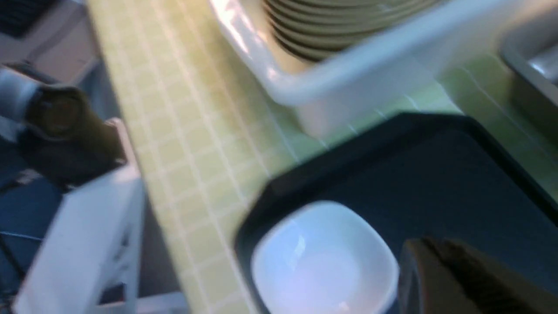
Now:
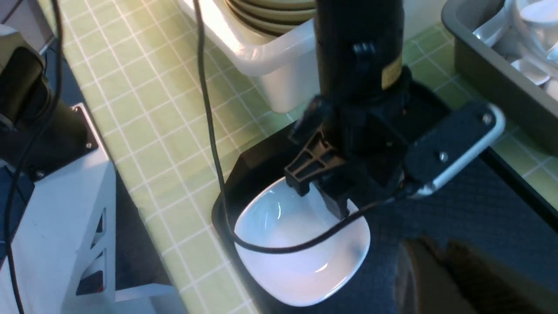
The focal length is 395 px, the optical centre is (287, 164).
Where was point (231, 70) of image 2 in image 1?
[266, 92]
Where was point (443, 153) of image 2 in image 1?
moved
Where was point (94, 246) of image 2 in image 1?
[118, 258]
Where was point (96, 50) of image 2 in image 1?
[138, 63]
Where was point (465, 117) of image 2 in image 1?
moved
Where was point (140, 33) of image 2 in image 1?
[180, 50]
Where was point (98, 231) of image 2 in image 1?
[123, 245]
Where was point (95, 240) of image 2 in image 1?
[119, 253]
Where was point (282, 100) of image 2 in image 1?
[315, 126]
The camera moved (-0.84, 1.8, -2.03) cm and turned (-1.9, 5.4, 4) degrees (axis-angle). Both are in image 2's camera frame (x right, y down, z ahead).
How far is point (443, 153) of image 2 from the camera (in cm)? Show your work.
Same point in image 1: it moved, so can't triangulate
Depth ≈ 28.3 cm
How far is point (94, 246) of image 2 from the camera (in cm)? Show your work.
Same point in image 1: (118, 258)
Lens distortion: small
With the camera's turn undone = (118, 258) rotated by (1.9, -5.4, -4) degrees = (81, 262)
Parallax in y = 262 - 246 = 16 px
Pixels from centre = 262 - 164 = 98 px
Depth = (focal length * move down - pixels from centre * move ahead) / parallax = (395 * 1.8 - 98 * (-2.03)) / 16 = (711 - (-198.94)) / 16 = 909.94 / 16 = 56.9 cm
